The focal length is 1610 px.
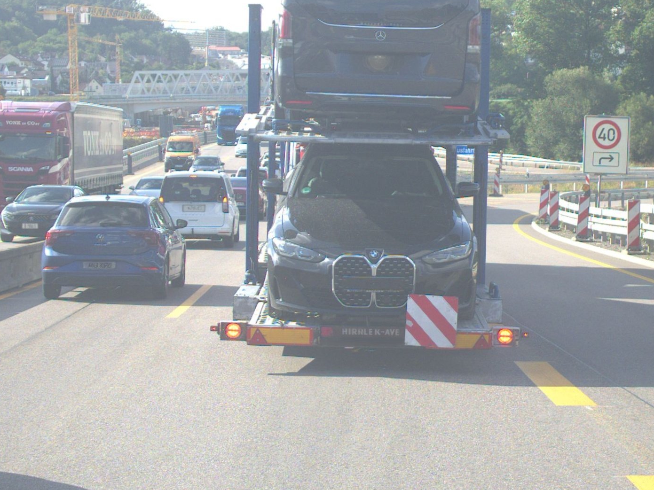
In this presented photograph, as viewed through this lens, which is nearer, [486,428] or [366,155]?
[486,428]

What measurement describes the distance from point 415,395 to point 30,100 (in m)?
45.0

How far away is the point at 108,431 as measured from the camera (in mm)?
10522

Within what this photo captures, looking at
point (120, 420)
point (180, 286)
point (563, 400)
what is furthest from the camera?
point (180, 286)

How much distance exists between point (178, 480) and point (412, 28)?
6.03 m

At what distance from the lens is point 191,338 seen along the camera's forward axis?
1692 centimetres

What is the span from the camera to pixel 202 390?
1270cm

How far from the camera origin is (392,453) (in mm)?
9568

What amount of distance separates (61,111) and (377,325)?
40812mm

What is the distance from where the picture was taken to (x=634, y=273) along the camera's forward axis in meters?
29.7

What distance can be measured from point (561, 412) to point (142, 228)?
11011 mm

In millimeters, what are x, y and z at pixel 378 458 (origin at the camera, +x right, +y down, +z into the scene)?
(304, 1248, 9492)

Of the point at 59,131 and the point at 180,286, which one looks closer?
the point at 180,286

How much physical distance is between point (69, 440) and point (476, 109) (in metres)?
5.32

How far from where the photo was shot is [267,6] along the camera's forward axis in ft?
54.9

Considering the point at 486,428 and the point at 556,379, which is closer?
the point at 486,428

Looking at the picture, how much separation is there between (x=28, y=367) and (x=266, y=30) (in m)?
4.58

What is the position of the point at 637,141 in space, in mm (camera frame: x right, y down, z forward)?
(8503, -2833, 43955)

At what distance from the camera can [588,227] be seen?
41.3 meters

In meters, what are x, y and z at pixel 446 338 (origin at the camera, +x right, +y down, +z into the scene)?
(0.99, 0.77, 13.29)

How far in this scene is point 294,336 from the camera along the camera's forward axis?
13490mm

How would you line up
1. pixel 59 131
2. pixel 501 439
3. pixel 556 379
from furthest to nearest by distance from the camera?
1. pixel 59 131
2. pixel 556 379
3. pixel 501 439

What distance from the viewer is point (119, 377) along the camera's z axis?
1356 cm
